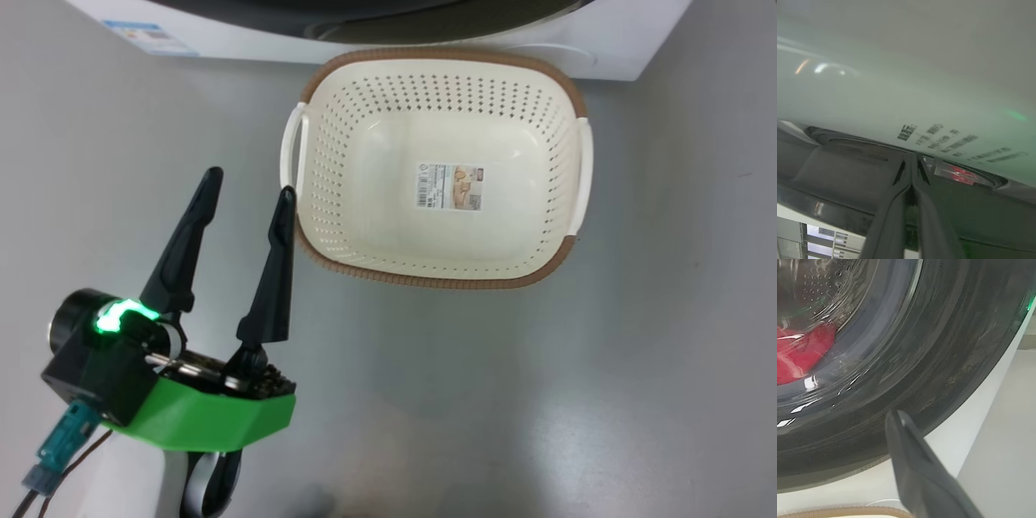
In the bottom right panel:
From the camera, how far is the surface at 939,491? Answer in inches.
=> 2.9 in
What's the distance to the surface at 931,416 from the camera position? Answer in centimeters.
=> 31.8 cm
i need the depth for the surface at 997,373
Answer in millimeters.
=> 375 mm
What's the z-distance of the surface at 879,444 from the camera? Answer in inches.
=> 12.7 in
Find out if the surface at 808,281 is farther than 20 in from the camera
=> No
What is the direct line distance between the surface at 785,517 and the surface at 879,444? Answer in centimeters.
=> 16.7 cm
